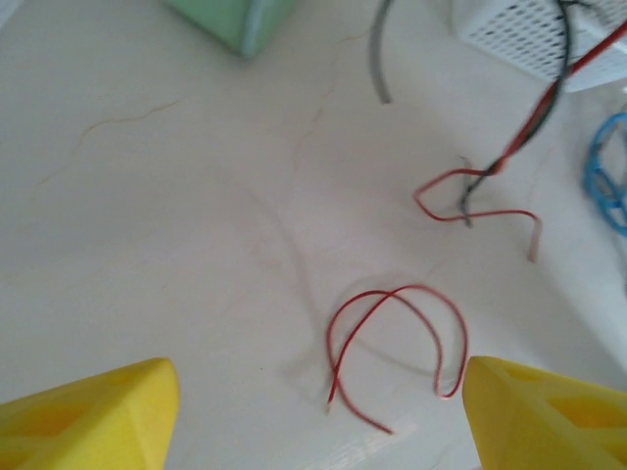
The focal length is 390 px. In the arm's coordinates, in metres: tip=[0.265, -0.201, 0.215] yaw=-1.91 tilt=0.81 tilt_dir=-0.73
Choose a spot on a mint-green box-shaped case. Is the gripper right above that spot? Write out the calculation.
Mint-green box-shaped case: at (245, 24)
Spot straight below the gripper: (217, 360)
Offset right in the picture ≈ -0.002 m
Offset up in the picture ≈ 0.234 m
Picture right, in the arm's axes = (cos(yaw), sin(yaw)) = (cos(-1.91), sin(-1.91)) = (-0.333, -0.943)
Picture up, in the arm's axes = (-sin(yaw), cos(yaw)) = (0.943, -0.333)
Move = offset right * picture right + offset up * picture up = -0.002 * (-0.333, -0.943) + 0.234 * (0.943, -0.333) = (0.221, -0.076) m
New position = tip + move = (0.265, -0.201) + (0.221, -0.076) = (0.486, -0.277) m
Length of the move = sqrt(0.221^2 + (-0.076)^2) = 0.234 m
Lined up (within 0.02 m)? 0.234 >= 0.02, so no
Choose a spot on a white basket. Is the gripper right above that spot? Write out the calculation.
White basket: at (521, 31)
Spot straight below the gripper: (217, 360)
Offset right in the picture ≈ 0.280 m
Offset up in the picture ≈ 0.317 m
Picture right, in the arm's axes = (cos(yaw), sin(yaw)) = (cos(-1.91), sin(-1.91)) = (-0.333, -0.943)
Picture up, in the arm's axes = (-sin(yaw), cos(yaw)) = (0.943, -0.333)
Move = offset right * picture right + offset up * picture up = 0.280 * (-0.333, -0.943) + 0.317 * (0.943, -0.333) = (0.206, -0.370) m
New position = tip + move = (0.265, -0.201) + (0.206, -0.370) = (0.471, -0.571) m
Length of the move = sqrt(0.206^2 + (-0.370)^2) = 0.423 m
Lined up (within 0.02 m)? 0.423 >= 0.02, so no
